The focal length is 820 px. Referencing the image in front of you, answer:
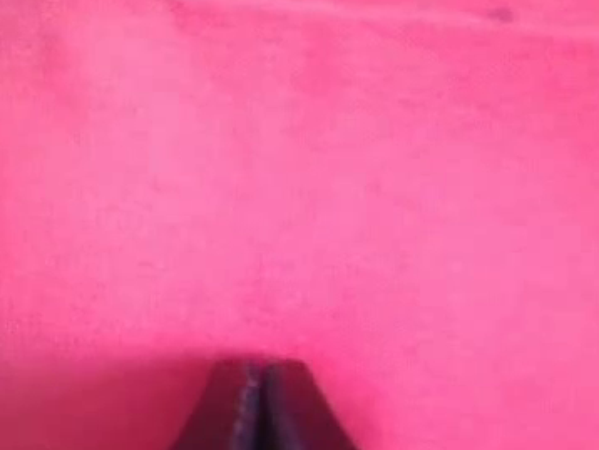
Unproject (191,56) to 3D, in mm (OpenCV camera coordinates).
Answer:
(-15, -23, 111)

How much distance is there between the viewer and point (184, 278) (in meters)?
0.11

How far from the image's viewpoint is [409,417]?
0.12 meters

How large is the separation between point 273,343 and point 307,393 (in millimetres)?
12

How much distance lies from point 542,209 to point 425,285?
0.02 m

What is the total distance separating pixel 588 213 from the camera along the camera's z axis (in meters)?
0.11

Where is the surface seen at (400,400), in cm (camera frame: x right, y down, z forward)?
(1.4, 2.4, 11.5)

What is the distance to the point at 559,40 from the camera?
0.11m

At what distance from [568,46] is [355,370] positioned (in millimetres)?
52

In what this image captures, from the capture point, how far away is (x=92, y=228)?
0.11 metres

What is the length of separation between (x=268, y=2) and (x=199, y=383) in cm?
5.3

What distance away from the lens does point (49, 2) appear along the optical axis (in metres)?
0.11

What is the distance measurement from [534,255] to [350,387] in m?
0.03

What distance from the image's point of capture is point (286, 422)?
97 millimetres

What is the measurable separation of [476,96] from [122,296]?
0.06 m

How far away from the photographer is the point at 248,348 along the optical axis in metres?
0.11

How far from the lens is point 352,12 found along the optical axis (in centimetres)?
11.1

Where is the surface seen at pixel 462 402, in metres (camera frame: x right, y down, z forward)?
(0.022, 0.024, 0.115)
